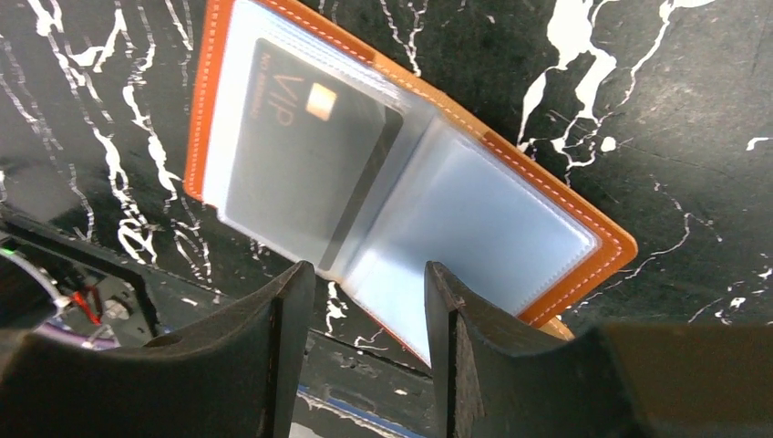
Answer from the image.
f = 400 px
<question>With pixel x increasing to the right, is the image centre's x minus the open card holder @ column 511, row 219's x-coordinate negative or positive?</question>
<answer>negative</answer>
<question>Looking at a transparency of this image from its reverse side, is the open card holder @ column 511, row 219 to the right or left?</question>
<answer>left</answer>
